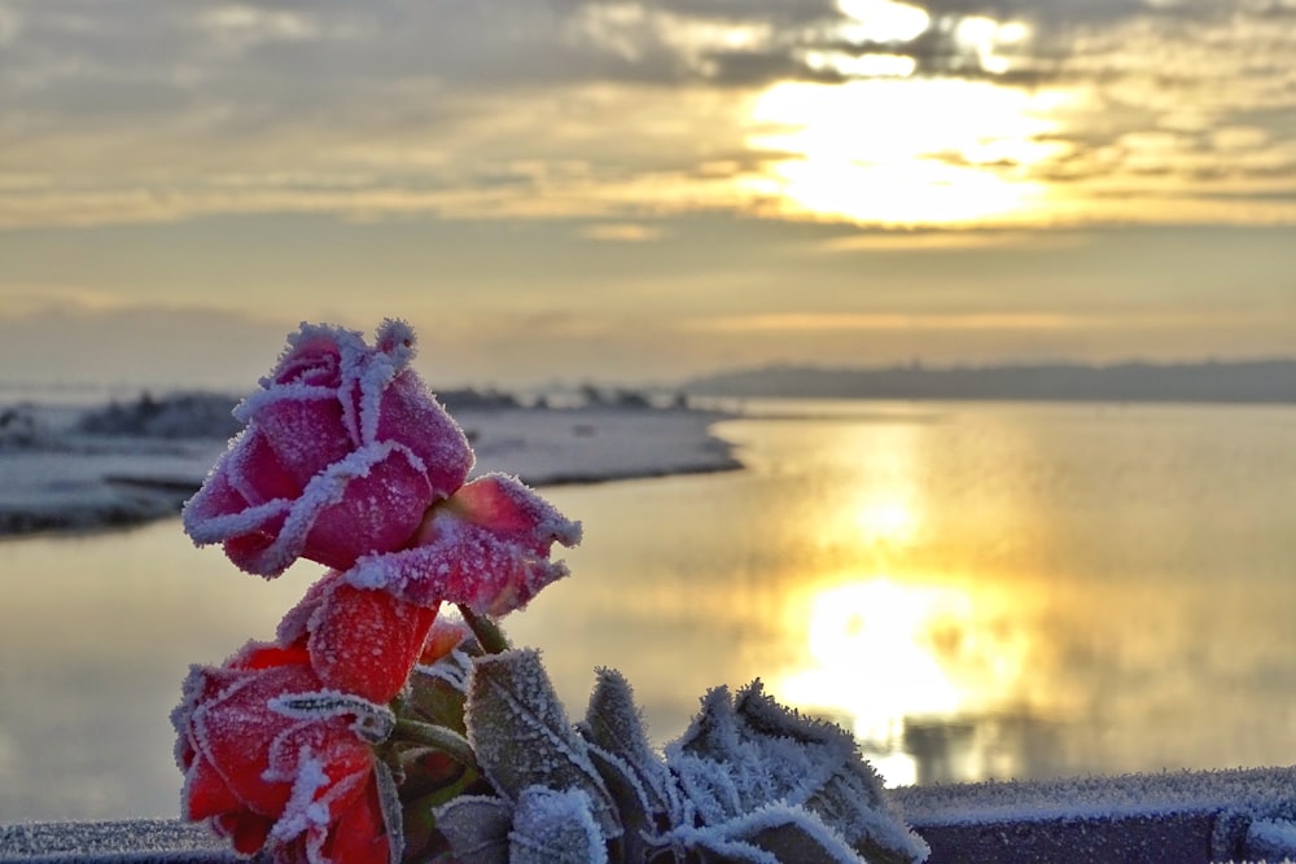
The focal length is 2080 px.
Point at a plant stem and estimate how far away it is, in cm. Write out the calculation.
Location: (437, 740)
Endpoints: (397, 723), (476, 755)
Size in pixels = sqrt((476 - 397)**2 + (755 - 723)**2) = 85 px
True size ~ 1.7 cm
Distance from the camera = focal length * true size / size in pixels = 2080 * 1.7 / 85 = 41.6 cm
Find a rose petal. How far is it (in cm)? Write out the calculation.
Location: (477, 551)
Endpoints: (350, 582), (578, 525)
Size in pixels = sqrt((578 - 350)**2 + (582 - 525)**2) = 235 px
True size ~ 4.4 cm
Distance from the camera = focal length * true size / size in pixels = 2080 * 4.4 / 235 = 38.9 cm
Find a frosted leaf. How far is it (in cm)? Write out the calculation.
Location: (529, 733)
Endpoints: (474, 661), (608, 837)
Size in pixels = sqrt((608 - 474)**2 + (837 - 661)**2) = 221 px
True size ~ 4.4 cm
Distance from the camera = focal length * true size / size in pixels = 2080 * 4.4 / 221 = 41.4 cm
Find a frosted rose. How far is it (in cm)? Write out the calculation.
Location: (332, 455)
Endpoints: (200, 543), (423, 382)
Size in pixels = sqrt((423 - 200)**2 + (543 - 382)**2) = 275 px
True size ~ 5.2 cm
Distance from the camera = focal length * true size / size in pixels = 2080 * 5.2 / 275 = 39.3 cm
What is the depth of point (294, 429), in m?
0.39
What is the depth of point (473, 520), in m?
0.40
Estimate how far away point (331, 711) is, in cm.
39.3
